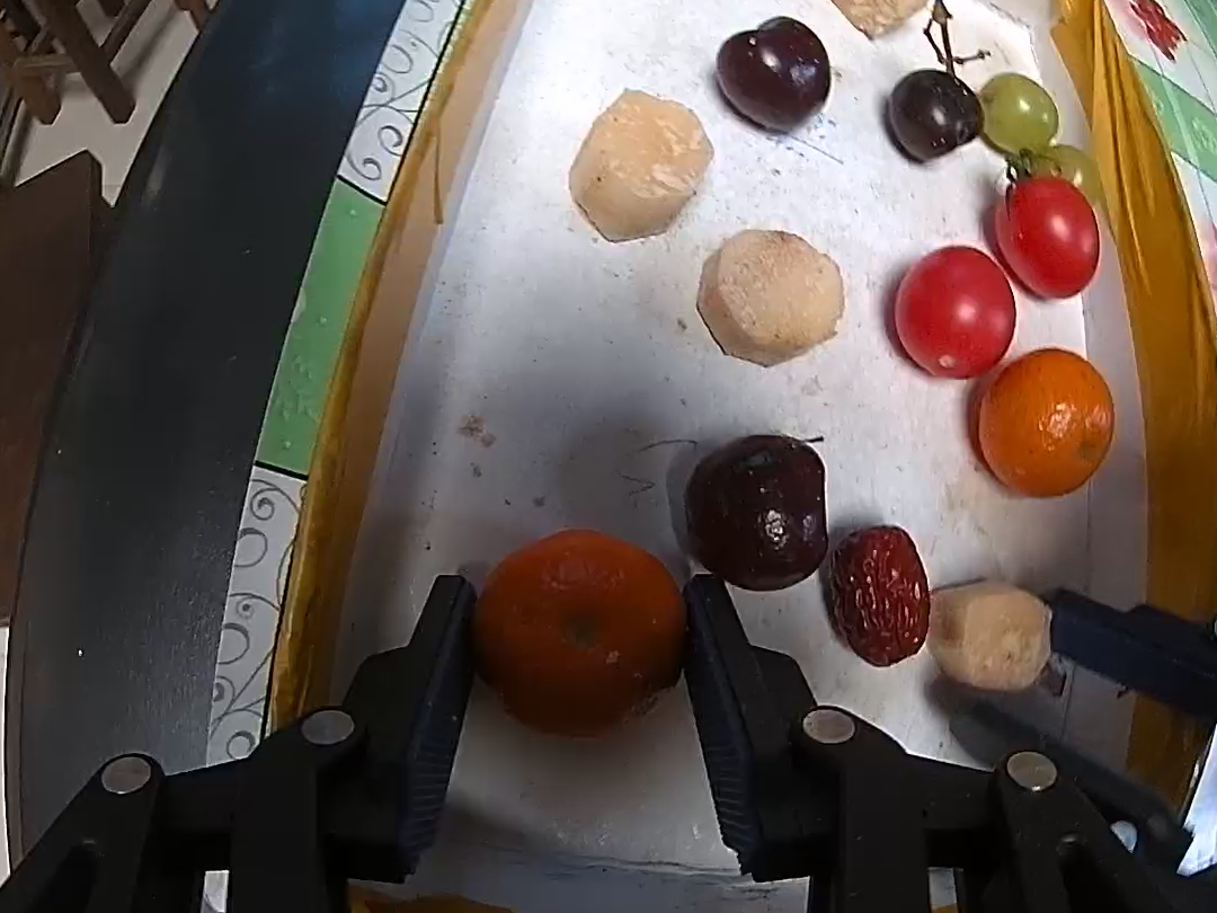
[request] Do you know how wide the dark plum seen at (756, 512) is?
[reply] 1.0in wide.
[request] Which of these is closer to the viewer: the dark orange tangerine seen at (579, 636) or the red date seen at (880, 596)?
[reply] The dark orange tangerine is closer to the camera.
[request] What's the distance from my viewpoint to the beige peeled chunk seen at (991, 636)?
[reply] The camera is 4.9in from the beige peeled chunk seen at (991, 636).
